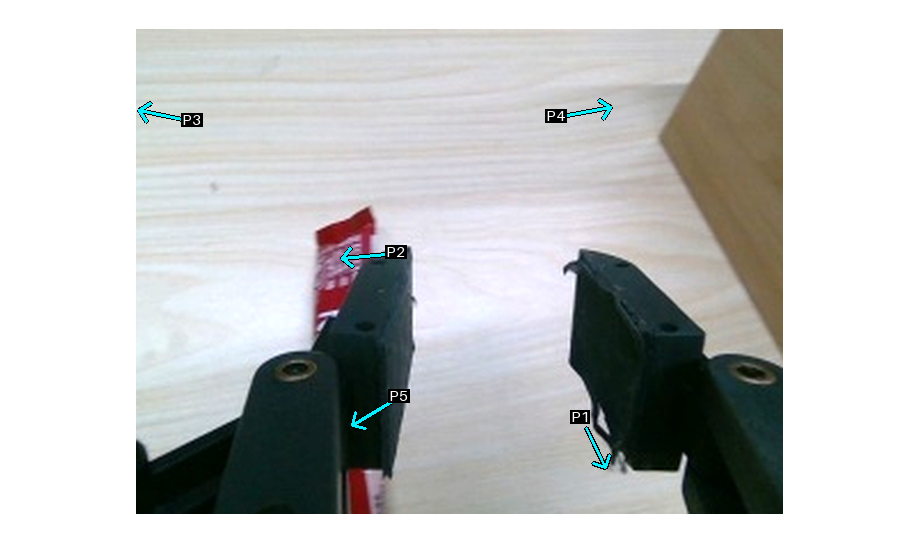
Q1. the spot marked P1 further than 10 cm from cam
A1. Yes

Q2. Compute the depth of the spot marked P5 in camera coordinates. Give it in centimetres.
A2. 7.7

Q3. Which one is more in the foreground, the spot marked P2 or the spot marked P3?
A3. spot marked P2

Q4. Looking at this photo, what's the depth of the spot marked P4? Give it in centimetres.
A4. 25.3

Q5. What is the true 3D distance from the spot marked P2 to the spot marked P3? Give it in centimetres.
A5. 12.8

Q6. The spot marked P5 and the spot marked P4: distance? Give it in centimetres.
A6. 22.7

